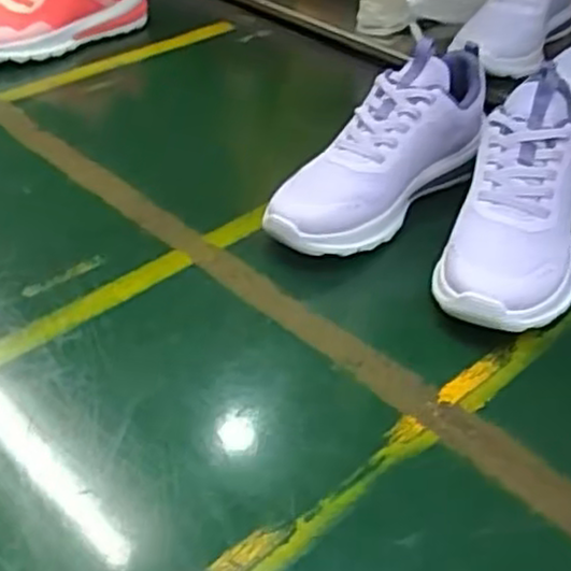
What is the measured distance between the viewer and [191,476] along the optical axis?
47.5 centimetres

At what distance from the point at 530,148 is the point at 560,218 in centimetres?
5.8

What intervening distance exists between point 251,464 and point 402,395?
0.116 m

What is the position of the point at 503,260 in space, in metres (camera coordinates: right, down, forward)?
(0.155, -0.017, 0.564)

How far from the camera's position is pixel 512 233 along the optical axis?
0.578m

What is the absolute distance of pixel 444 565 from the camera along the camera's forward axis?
1.435 feet

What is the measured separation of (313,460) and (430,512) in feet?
0.242

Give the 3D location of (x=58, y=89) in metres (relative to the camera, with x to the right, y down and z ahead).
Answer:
(-0.256, -0.221, 0.907)

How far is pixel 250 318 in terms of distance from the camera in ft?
1.938

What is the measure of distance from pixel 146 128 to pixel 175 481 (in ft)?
2.674

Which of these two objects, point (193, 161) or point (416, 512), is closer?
point (416, 512)

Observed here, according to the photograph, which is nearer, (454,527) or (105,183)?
(454,527)

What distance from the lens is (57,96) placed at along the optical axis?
0.921m

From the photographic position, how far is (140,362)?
559 mm

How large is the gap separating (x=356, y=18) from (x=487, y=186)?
0.432m

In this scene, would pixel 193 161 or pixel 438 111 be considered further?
pixel 193 161

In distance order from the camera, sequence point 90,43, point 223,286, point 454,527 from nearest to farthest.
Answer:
1. point 454,527
2. point 223,286
3. point 90,43

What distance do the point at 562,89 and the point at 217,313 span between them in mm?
318

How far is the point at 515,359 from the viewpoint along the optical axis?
56.1cm

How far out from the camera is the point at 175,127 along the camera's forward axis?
1215mm

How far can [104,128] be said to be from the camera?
1.184 meters

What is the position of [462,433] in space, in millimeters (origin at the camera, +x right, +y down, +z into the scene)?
(111, 93, 507)

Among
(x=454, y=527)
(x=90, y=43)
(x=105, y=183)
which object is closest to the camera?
(x=454, y=527)
